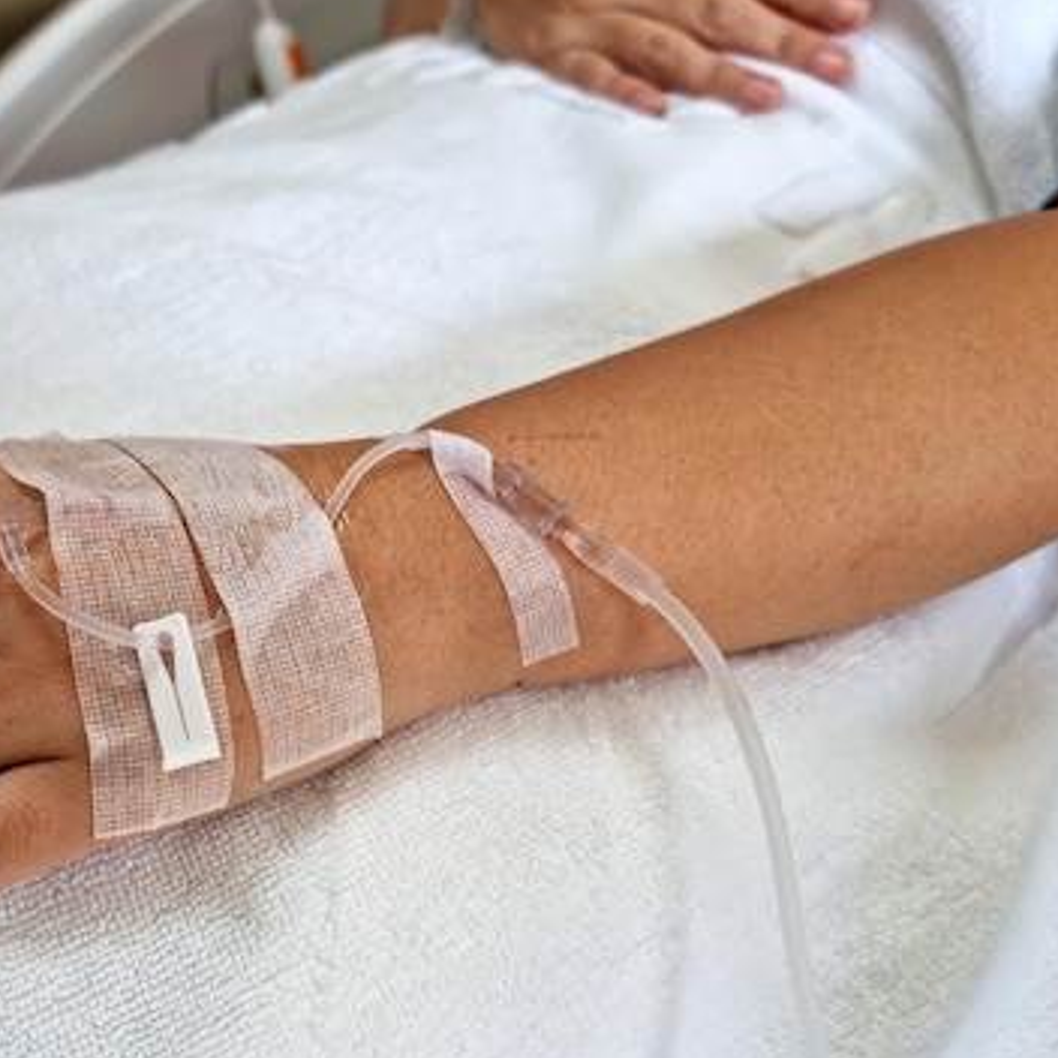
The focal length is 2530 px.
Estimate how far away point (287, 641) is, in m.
0.47
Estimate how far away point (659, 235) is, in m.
0.64
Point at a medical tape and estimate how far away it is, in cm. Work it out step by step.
Position in the image: (142, 596)
Endpoints: (85, 443), (175, 822)
Apparent span = √((175 − 85)² + (822 − 443)²) = 390 px
Actual span ≈ 7.2 cm
Depth = focal length × actual span / apparent span = 2530 × 7.2 / 390 = 46.7 cm
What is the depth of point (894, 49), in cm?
68.9
